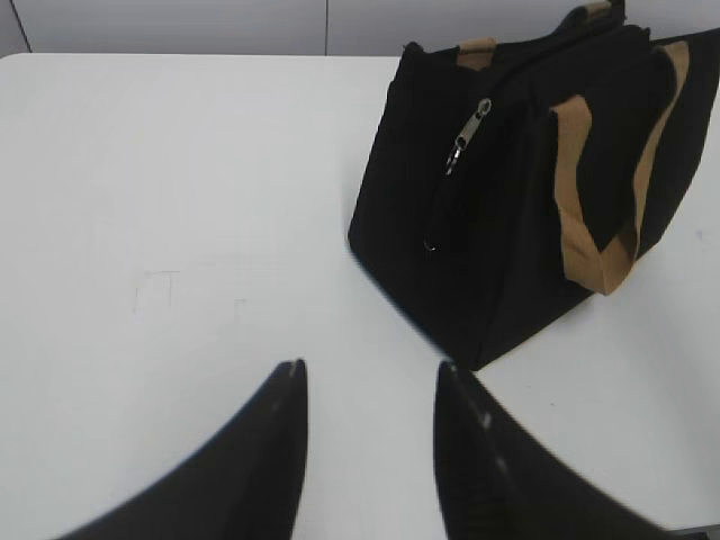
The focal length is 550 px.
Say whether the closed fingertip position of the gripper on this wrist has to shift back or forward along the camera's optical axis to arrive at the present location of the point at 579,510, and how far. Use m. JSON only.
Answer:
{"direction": "back", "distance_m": 0.052}

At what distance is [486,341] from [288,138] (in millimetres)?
327

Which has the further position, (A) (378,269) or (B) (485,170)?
(A) (378,269)

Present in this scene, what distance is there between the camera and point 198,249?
1.579 ft

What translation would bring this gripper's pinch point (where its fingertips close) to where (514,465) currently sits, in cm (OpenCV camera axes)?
(1.9, -0.3, -4.2)

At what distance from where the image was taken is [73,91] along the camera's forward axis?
642 mm

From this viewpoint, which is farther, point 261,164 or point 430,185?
point 261,164

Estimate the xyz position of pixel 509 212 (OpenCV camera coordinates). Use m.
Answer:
(0.084, -0.024, 0.318)

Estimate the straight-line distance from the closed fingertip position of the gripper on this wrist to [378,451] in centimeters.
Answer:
26.2

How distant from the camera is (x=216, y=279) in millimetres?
458

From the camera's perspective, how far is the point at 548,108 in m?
0.294

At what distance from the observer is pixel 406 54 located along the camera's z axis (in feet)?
1.099

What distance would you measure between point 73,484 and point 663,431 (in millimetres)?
386

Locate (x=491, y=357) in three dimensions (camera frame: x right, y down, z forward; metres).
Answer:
(0.093, 0.075, 0.403)

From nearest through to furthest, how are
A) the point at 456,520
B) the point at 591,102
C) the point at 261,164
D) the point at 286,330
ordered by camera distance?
1. the point at 456,520
2. the point at 591,102
3. the point at 286,330
4. the point at 261,164

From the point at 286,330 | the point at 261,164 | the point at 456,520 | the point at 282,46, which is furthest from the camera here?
the point at 282,46

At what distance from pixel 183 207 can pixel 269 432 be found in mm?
461

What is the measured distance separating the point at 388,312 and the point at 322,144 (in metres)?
0.230

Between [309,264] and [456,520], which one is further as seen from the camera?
[309,264]

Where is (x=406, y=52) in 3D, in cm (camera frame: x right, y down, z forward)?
(2.6, -12.2, 33.5)

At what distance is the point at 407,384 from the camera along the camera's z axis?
1.303 ft

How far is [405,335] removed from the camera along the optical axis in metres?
0.425

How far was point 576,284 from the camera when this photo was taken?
407 millimetres

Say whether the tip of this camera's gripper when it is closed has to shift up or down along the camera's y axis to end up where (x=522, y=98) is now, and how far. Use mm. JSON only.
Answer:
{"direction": "up", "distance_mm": 114}

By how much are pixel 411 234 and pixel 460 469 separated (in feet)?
0.994

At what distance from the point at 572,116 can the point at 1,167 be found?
1.733 feet

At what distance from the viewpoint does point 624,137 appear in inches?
13.48
